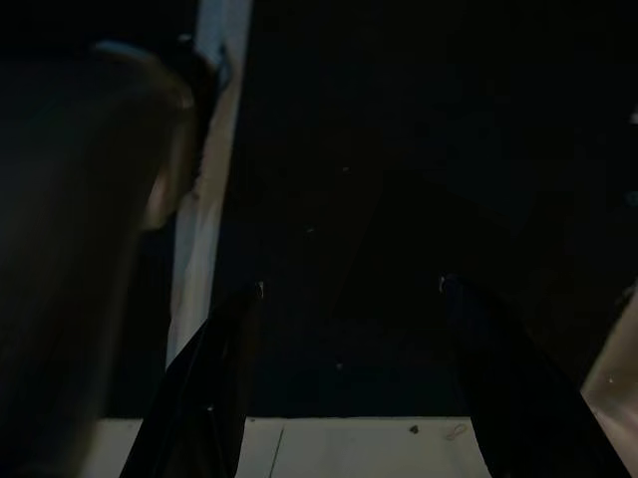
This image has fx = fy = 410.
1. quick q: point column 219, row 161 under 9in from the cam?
No.
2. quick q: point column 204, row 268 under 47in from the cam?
Yes.
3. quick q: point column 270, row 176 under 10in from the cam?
No.
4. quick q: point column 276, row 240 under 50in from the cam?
Yes.
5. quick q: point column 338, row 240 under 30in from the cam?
Yes.
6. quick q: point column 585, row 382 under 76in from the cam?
Yes.
